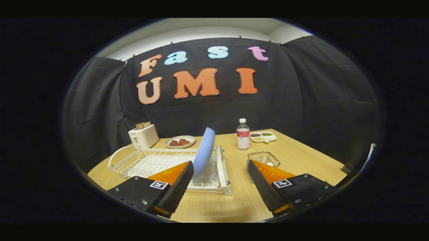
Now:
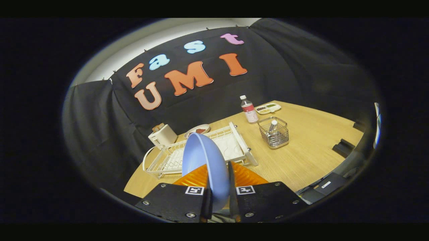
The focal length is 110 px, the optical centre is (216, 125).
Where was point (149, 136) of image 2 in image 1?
[129, 132]
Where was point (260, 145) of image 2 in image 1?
[241, 175]
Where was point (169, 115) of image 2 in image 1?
[160, 115]
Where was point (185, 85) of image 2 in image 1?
[188, 90]
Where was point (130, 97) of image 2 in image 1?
[132, 85]
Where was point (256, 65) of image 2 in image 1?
[267, 89]
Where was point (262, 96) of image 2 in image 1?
[262, 122]
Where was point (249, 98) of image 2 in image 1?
[247, 122]
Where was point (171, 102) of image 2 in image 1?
[167, 103]
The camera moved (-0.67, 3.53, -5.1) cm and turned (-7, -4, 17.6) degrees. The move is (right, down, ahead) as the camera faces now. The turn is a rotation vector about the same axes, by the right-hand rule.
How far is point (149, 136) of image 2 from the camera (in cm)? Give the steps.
Match in image 1: (129, 132)
Lens distortion: too large to triangulate
Estimated depth: about 64.2 cm
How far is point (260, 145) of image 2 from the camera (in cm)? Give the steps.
Match in image 1: (241, 175)
Lens distortion: too large to triangulate
Estimated depth: about 36.7 cm
